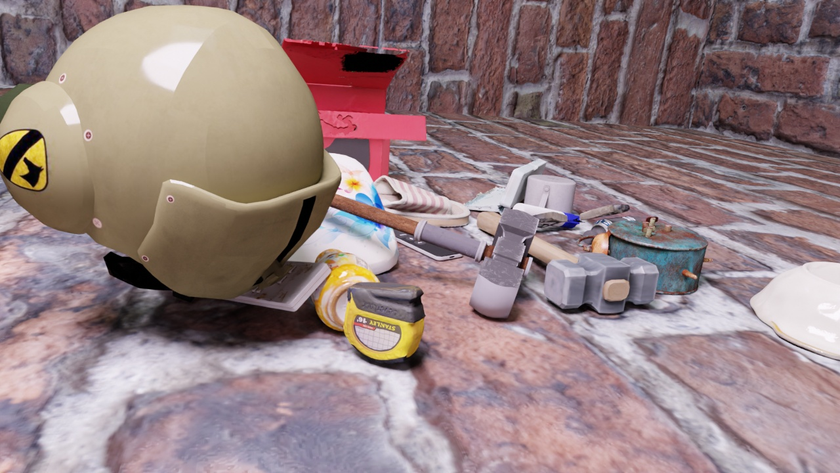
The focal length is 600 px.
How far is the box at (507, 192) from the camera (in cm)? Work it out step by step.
Edge pixels: (475, 210), (546, 162)
Physical size ≈ 15.6 cm
Size in the image = √((546 - 475)² + (210 - 162)²) = 86 px
Distance from the camera = focal length × physical size / size in the image = 600 × 15.6 / 86 = 108.8 cm
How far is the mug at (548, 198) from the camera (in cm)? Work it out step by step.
Edge pixels: (524, 200), (573, 200)
Physical size ≈ 8.1 cm
Size in the image = 573 - 524 = 49 px
Distance from the camera = focal length × physical size / size in the image = 600 × 8.1 / 49 = 99.2 cm
